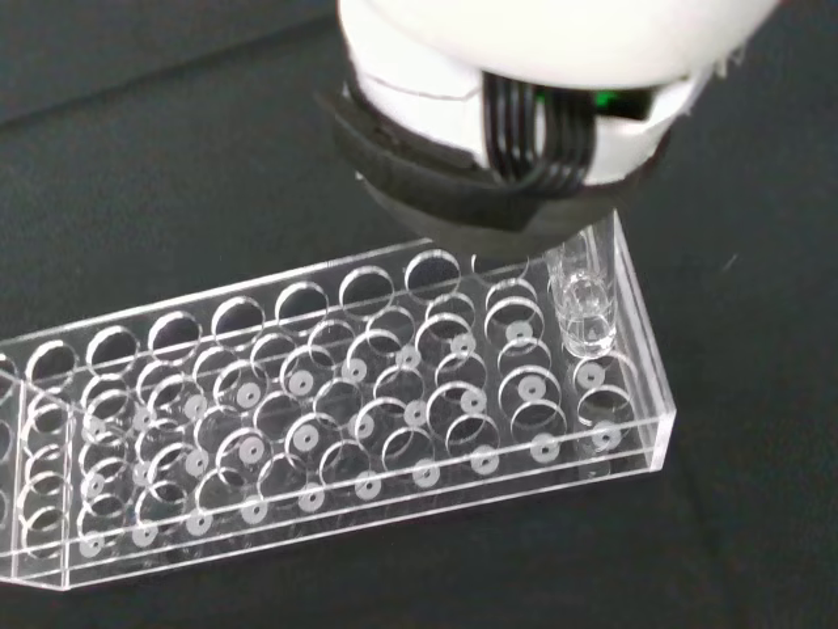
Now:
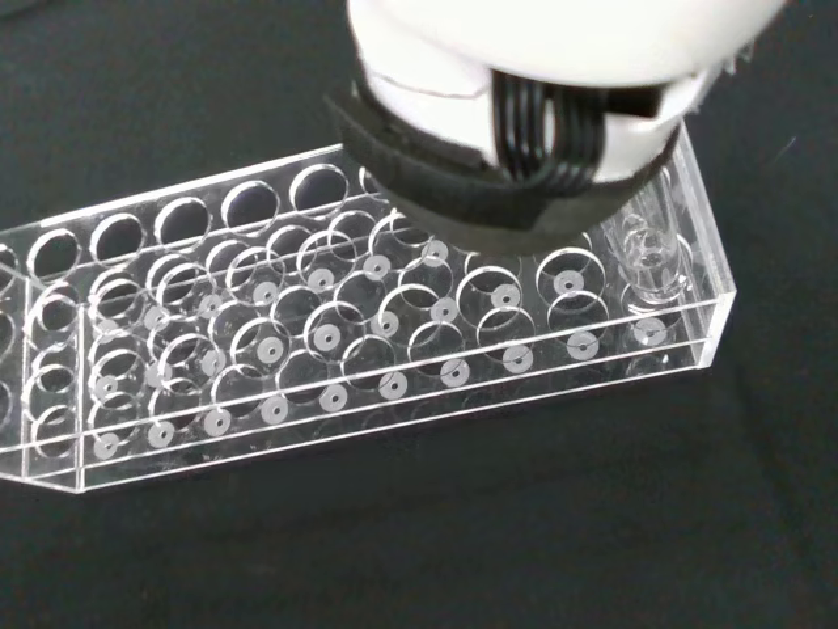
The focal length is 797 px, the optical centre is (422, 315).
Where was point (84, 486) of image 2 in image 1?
[69, 584]
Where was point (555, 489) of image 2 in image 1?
[521, 588]
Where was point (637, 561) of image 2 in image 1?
out of view
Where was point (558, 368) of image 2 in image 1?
[522, 474]
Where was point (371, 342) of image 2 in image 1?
[347, 448]
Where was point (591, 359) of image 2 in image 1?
[552, 464]
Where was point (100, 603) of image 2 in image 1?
out of view
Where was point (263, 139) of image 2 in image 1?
[249, 249]
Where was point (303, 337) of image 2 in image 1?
[283, 442]
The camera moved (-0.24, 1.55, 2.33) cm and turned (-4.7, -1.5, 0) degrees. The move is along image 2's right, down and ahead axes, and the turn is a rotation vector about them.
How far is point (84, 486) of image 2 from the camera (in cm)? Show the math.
Match in image 1: (69, 584)
Lens distortion: small
Corrected for the turn = (69, 584) rotated by (4.7, 1.5, 0) degrees = (102, 510)
Disparity in y = 510 - 486 = 24 px
Pixels from centre = 510 - 315 = 195 px
Depth = (focal length · move down - pixels from centre · move ahead) / disparity = (797 · 1.55 - 195 · 2.33) / 24 = (1235.35 - 454.35) / 24 = 781 / 24 = 32.5 cm
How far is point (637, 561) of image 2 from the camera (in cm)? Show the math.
Match in image 1: out of view, so can't triangulate
Estimated depth ≈ 26.5 cm
